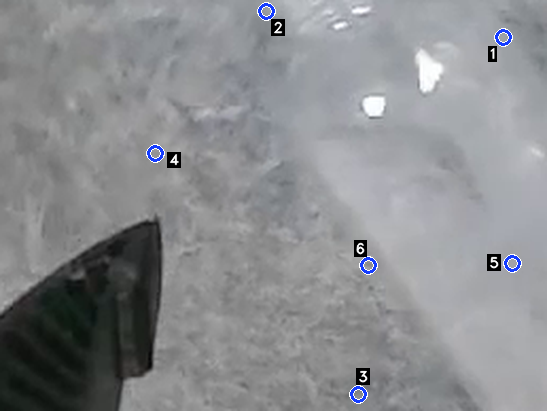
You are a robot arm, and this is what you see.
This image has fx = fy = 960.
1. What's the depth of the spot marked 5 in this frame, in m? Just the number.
0.206
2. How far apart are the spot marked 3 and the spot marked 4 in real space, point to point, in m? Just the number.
0.077
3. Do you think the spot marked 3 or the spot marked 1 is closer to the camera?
spot marked 1
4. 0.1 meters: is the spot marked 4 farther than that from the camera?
yes
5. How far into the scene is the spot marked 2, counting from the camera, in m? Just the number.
0.182
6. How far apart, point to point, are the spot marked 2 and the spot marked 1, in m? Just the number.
0.045
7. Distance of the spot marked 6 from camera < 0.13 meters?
no
